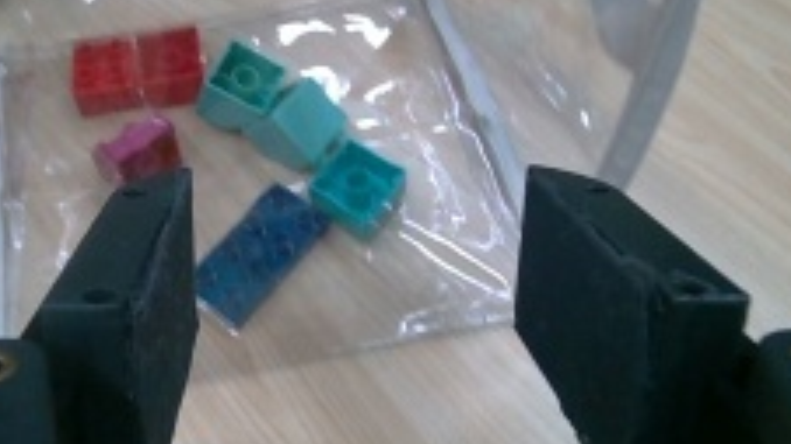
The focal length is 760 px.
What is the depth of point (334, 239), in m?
0.343
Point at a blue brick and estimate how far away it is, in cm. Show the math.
Location: (278, 232)
Opposite edges: (211, 305), (304, 200)
Apparent size = √((304 - 211)² + (305 - 200)²) = 140 px
Physical size ≈ 6.2 cm
Depth = focal length × physical size / apparent size = 760 × 6.2 / 140 = 33.7 cm
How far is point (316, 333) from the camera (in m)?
0.320
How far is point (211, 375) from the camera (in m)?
0.314
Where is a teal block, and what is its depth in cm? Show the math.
Location: (299, 127)
Opposite edges: (270, 155), (332, 98)
Apparent size = √((332 - 270)² + (155 - 98)²) = 84 px
Physical size ≈ 4.0 cm
Depth = focal length × physical size / apparent size = 760 × 4.0 / 84 = 36.2 cm
